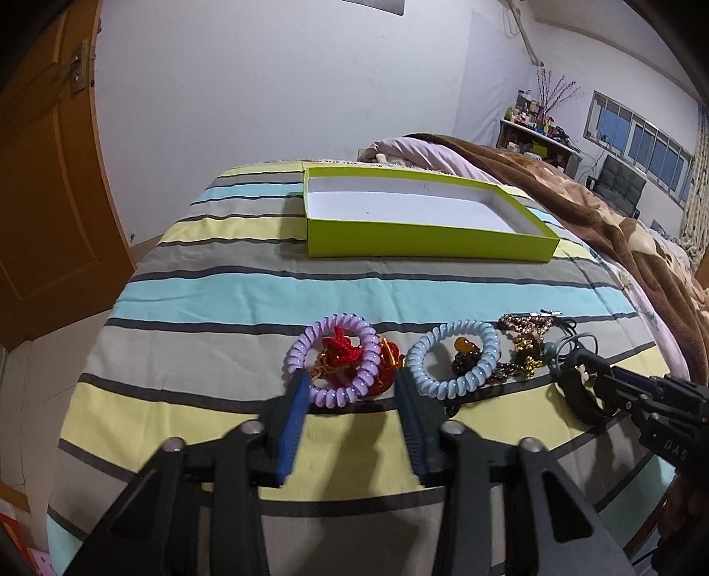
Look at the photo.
the depth at the striped bedspread at column 265, row 284?
Answer: It's about 19.1 cm away.
Estimate the true distance between the surface at column 521, row 289 and the surface at column 316, row 106.
Answer: Straight line: 129.4 cm.
Where along the depth axis is the surface at column 408, row 233, counting from the camera?
Answer: The camera is 21.2 cm from the surface at column 408, row 233.
